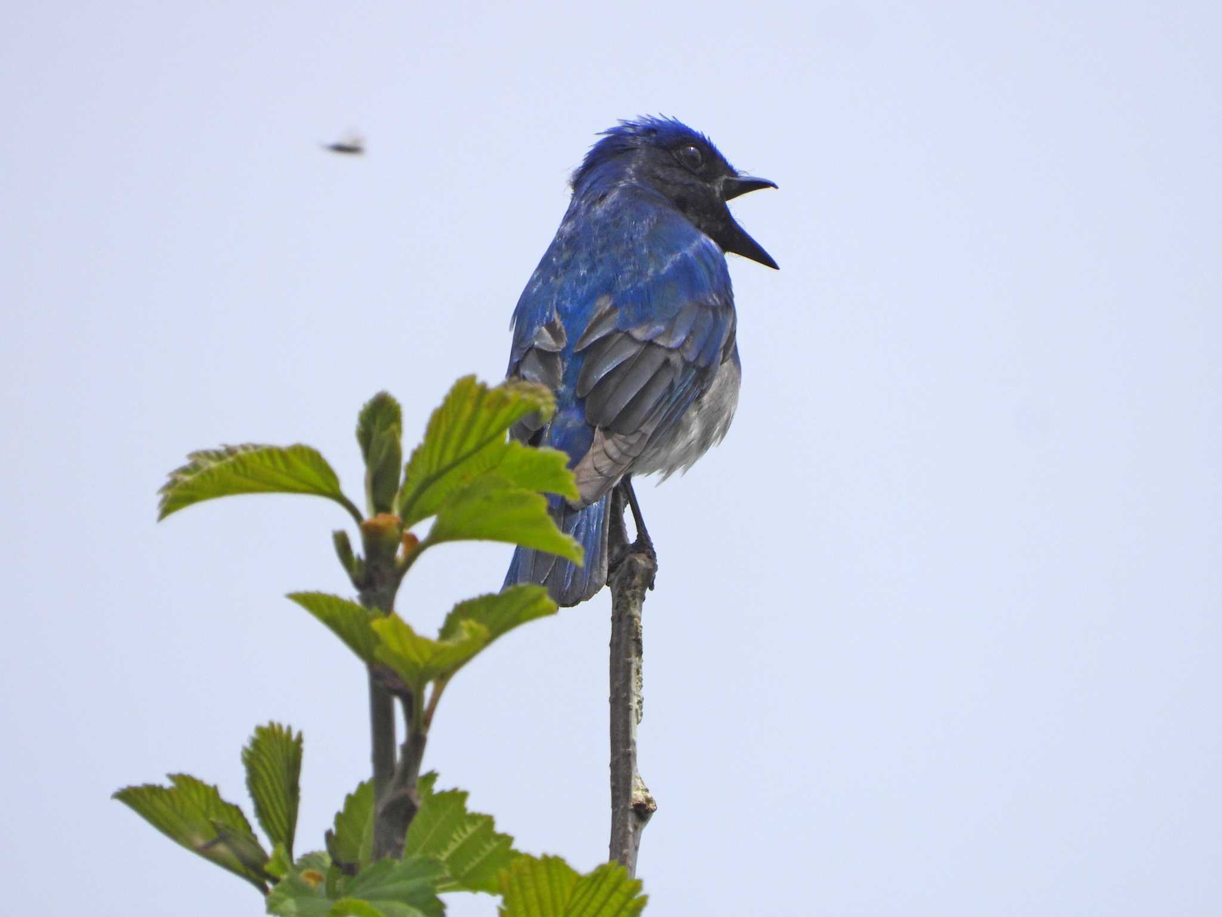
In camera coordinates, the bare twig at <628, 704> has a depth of 58.9 centimeters.
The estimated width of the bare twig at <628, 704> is 0.9 centimeters.
